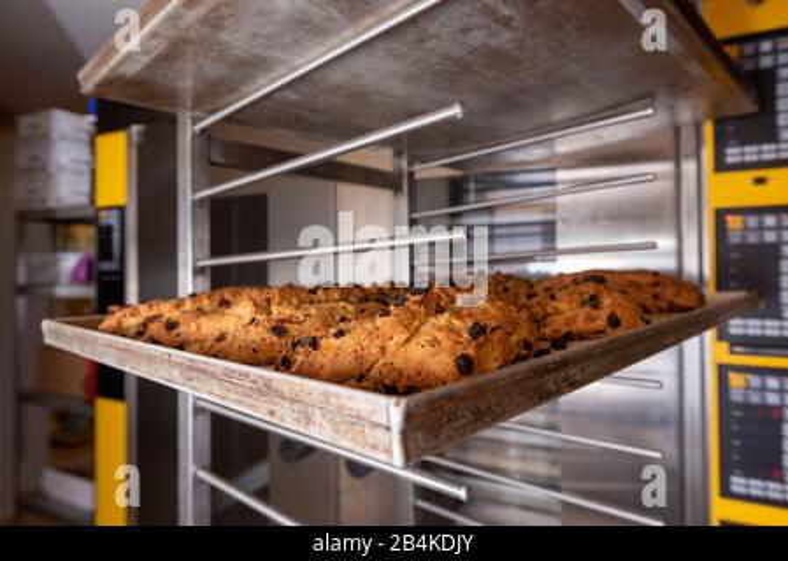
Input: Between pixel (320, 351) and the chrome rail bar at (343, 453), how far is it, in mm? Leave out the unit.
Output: 145
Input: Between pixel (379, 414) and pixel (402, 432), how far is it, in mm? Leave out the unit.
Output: 24
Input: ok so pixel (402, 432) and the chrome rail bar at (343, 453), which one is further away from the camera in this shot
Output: chrome rail bar at (343, 453)
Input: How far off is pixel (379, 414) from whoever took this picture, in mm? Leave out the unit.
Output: 489
